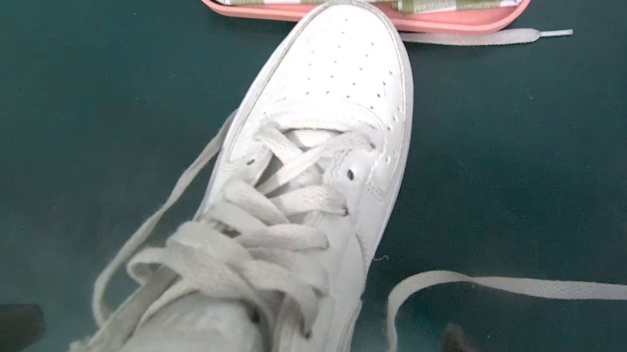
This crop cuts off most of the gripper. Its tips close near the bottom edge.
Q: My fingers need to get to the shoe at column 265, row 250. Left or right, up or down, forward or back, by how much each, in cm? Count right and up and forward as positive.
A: [-1.8, +1.6, +2.2]
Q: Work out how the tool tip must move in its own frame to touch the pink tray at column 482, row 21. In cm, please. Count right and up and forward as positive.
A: [+9.6, +7.2, +14.5]
